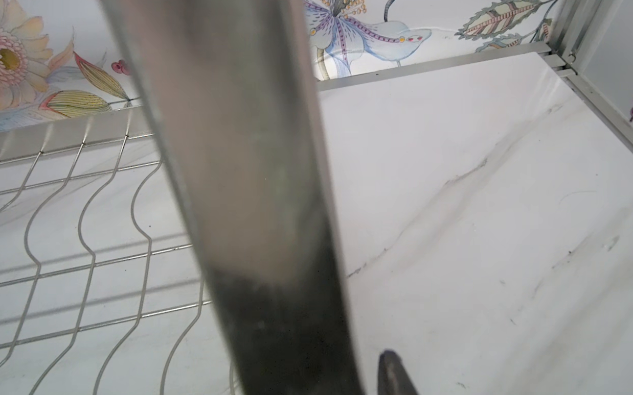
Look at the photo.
I'd like the distance from the camera to point column 106, row 306. Answer in a sentence. From where the picture was taken, point column 106, row 306 is about 265 millimetres away.
Identify the one closer to the camera: point column 593, row 366 or point column 604, row 233. Answer in a sentence. Comparing point column 593, row 366 and point column 604, row 233, the smaller distance from the camera belongs to point column 593, row 366.
Which object has the greater depth, point column 560, row 97 or point column 467, row 278? Answer in a sentence. Measured from the camera, the farther of point column 560, row 97 and point column 467, row 278 is point column 560, row 97.
What distance is there between point column 106, row 306 and point column 624, row 258? Answer in a sentence. distance from point column 106, row 306 to point column 624, row 258 is roughly 381 millimetres
